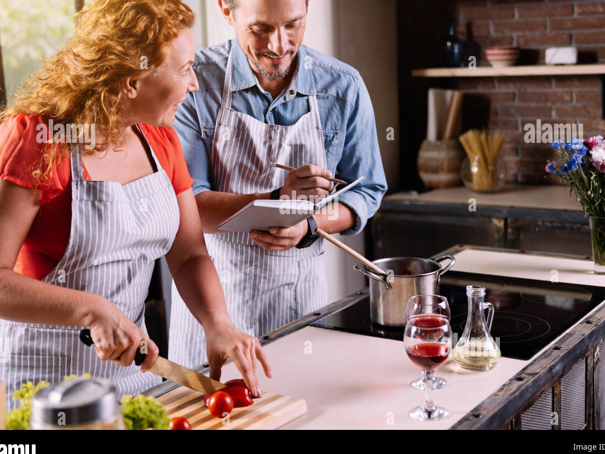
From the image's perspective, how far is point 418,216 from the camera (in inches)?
163

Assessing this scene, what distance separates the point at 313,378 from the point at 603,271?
1.25 metres

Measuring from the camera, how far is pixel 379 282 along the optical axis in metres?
2.01

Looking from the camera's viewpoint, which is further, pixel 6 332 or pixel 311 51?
pixel 311 51

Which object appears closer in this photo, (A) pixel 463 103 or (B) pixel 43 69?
(B) pixel 43 69

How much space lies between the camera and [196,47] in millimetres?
3630

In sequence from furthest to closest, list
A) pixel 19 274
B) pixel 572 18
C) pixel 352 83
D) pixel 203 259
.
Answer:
pixel 572 18 > pixel 352 83 > pixel 203 259 > pixel 19 274

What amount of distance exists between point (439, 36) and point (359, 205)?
7.86ft

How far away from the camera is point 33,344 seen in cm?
177

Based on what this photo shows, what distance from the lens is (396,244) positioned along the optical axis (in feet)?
13.9

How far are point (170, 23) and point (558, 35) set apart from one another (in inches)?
121

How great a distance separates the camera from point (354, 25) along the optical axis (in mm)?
4250

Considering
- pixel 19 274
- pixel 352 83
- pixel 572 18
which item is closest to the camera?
pixel 19 274

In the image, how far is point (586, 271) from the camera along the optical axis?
255 centimetres

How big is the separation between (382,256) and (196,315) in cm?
258

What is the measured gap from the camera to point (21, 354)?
1.77 metres

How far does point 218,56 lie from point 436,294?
1.10 meters

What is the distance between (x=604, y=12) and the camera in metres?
4.09

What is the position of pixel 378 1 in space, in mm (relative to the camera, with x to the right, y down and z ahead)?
(436, -1303, 4445)

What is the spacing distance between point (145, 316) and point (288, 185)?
165 cm

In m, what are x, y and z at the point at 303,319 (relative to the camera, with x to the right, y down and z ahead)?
(0.00, 0.26, 2.14)

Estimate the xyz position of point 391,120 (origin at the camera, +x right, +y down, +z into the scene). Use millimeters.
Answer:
(532, -637, 4609)

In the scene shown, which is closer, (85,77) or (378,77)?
(85,77)
